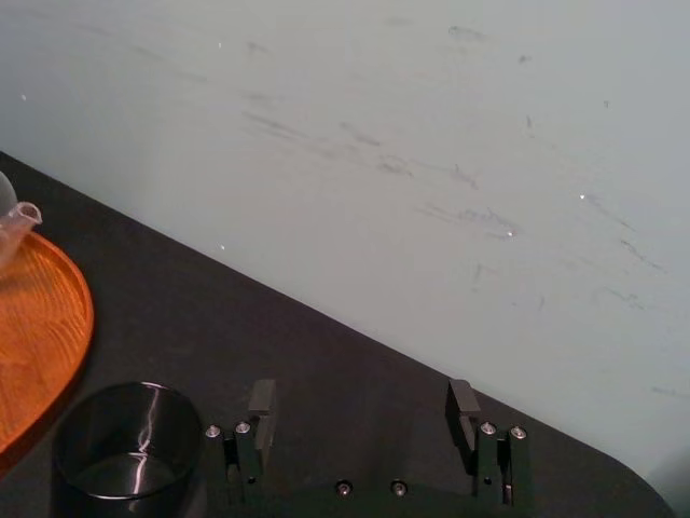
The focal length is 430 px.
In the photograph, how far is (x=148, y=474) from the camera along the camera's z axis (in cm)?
24.5

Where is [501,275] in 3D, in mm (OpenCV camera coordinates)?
(146, 10, 400)

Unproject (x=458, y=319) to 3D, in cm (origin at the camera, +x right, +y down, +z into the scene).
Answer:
(11.3, 5.5, 43.1)

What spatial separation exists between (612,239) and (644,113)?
0.100 metres

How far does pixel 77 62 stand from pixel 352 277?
38.1 cm

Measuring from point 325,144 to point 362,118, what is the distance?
0.147 ft

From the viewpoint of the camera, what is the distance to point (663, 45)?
0.297 m

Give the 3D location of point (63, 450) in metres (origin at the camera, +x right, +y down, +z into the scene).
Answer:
(-0.134, 0.087, 0.199)

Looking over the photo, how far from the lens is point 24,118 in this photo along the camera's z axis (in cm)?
50.7

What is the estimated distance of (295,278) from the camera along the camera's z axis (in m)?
0.472

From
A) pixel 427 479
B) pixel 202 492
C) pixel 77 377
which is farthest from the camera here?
pixel 427 479

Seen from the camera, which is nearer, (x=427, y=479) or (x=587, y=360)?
(x=427, y=479)

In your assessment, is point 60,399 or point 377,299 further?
point 377,299

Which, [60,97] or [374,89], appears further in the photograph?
[60,97]

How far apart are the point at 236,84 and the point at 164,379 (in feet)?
0.921

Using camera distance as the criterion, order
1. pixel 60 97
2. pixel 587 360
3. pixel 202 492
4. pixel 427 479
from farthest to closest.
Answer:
pixel 60 97 > pixel 587 360 > pixel 427 479 > pixel 202 492

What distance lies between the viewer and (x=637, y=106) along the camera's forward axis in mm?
315

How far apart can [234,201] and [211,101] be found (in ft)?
0.336

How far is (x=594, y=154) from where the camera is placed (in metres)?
0.337

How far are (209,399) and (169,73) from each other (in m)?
0.328

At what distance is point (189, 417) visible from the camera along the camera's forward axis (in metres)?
0.234

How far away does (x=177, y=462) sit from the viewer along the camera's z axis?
24.3 centimetres

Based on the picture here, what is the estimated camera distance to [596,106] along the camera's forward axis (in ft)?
1.062
